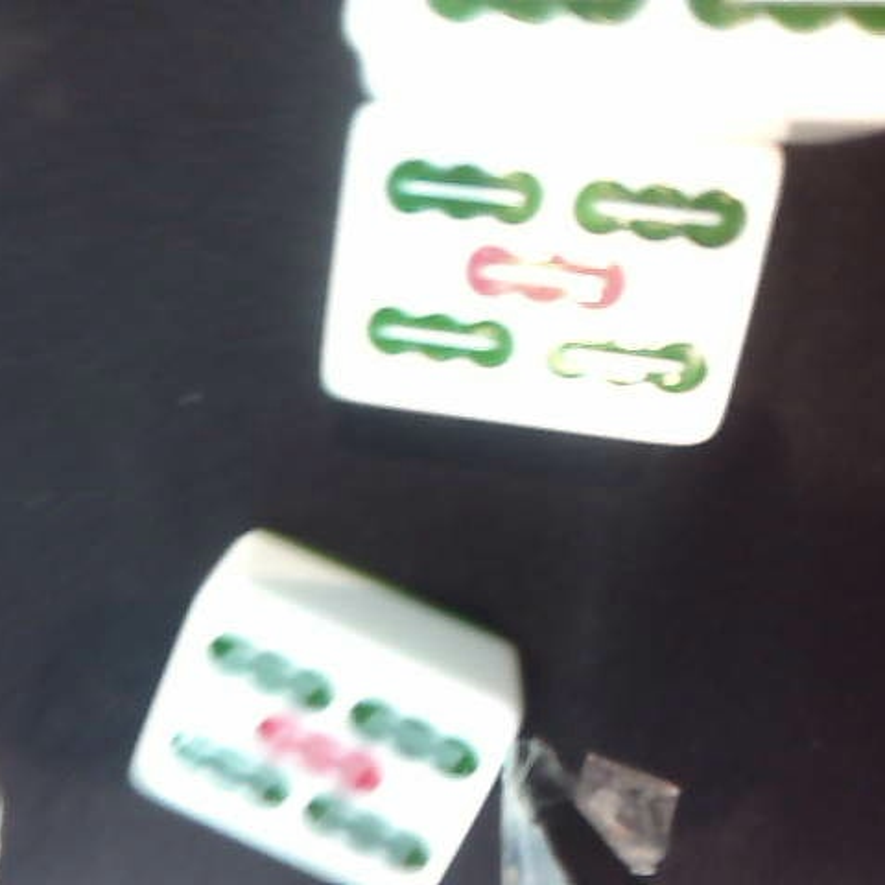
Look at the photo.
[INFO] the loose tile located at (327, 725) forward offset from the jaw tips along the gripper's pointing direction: 1.3 cm.
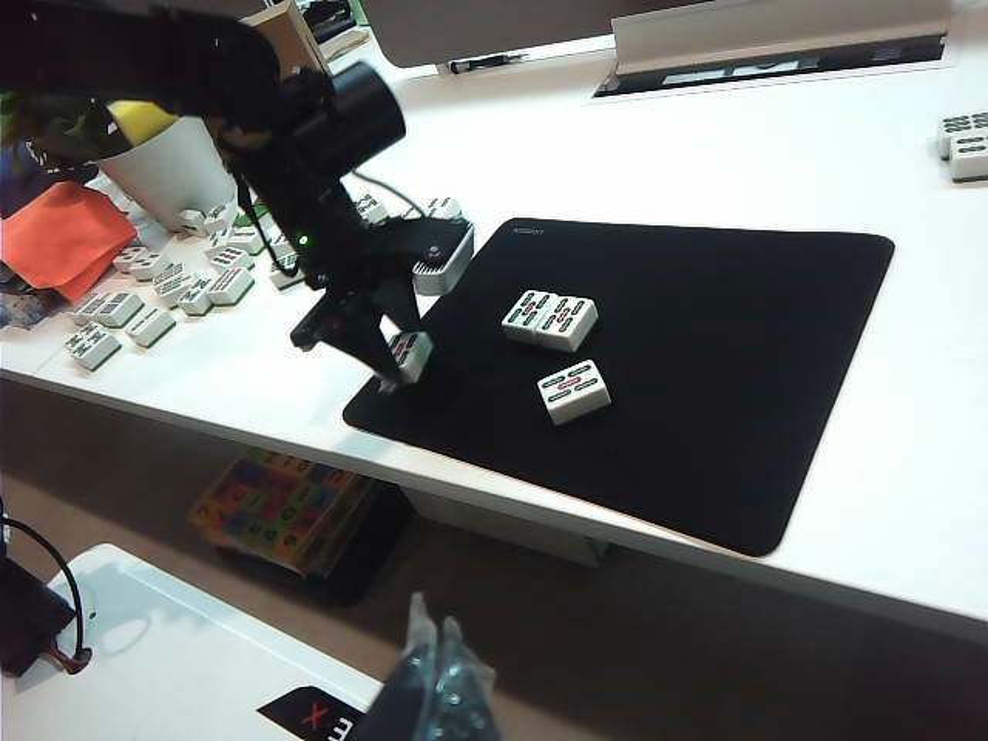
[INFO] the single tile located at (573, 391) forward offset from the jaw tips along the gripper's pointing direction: 35.2 cm.
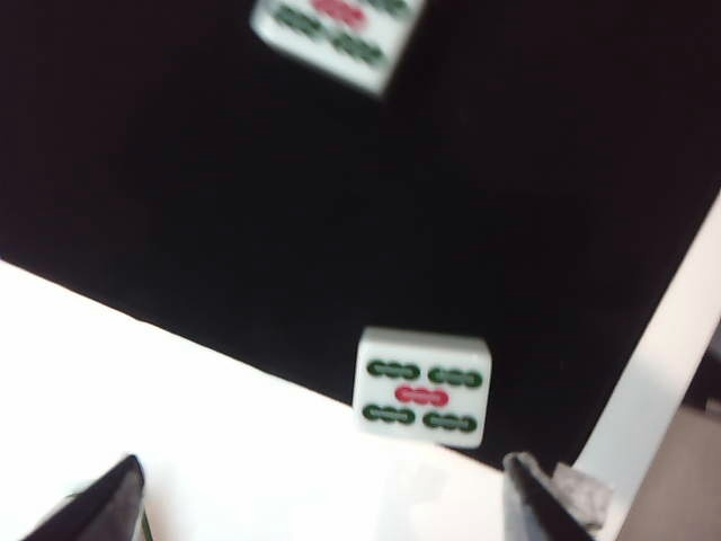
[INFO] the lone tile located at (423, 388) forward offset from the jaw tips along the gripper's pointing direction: 6.6 cm.
